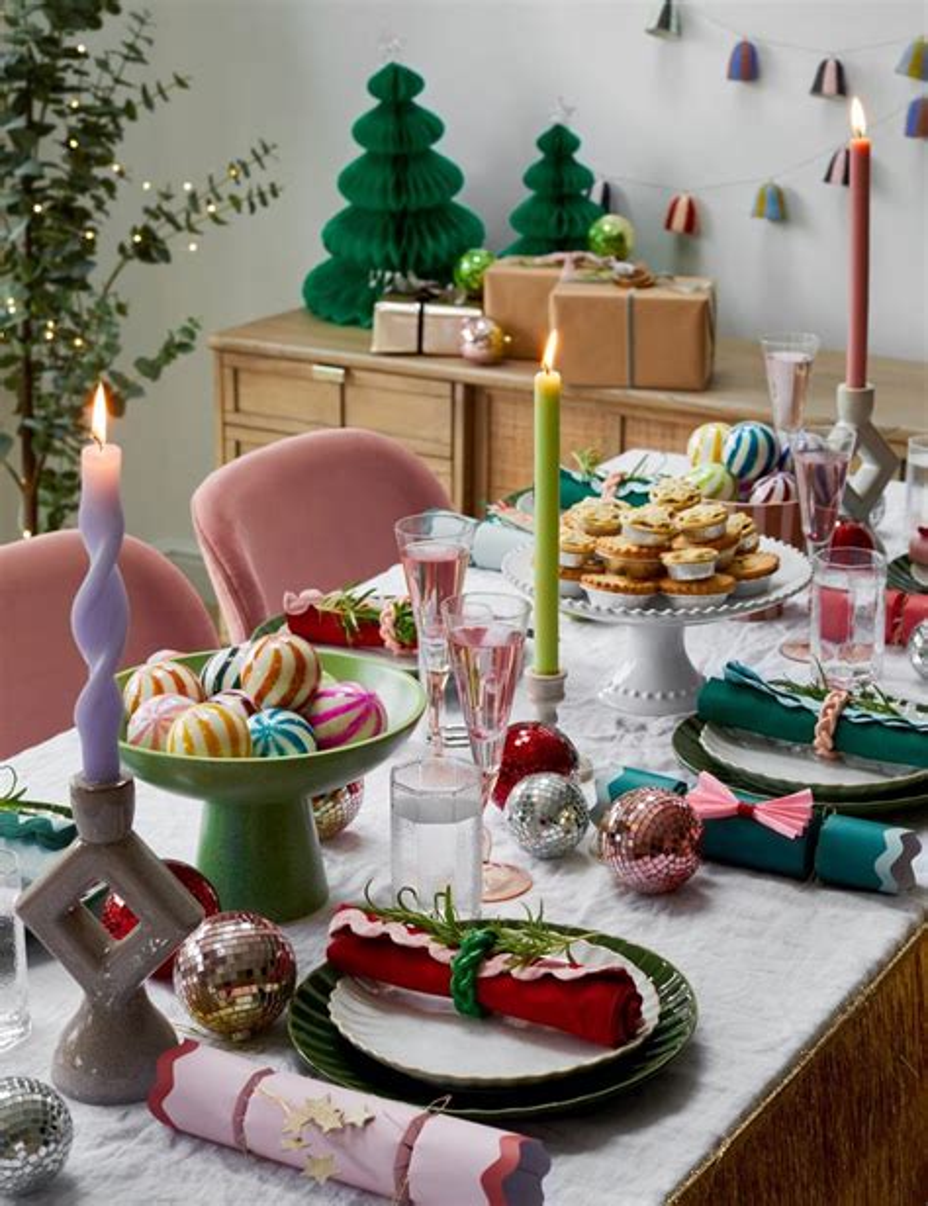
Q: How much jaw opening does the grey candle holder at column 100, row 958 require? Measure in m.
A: ~0.11 m
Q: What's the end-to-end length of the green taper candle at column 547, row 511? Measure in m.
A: ~0.28 m
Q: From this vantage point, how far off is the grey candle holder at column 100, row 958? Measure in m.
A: ~2.11 m
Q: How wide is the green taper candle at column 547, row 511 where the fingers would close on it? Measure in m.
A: ~0.02 m
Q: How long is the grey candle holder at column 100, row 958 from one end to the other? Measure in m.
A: ~0.22 m
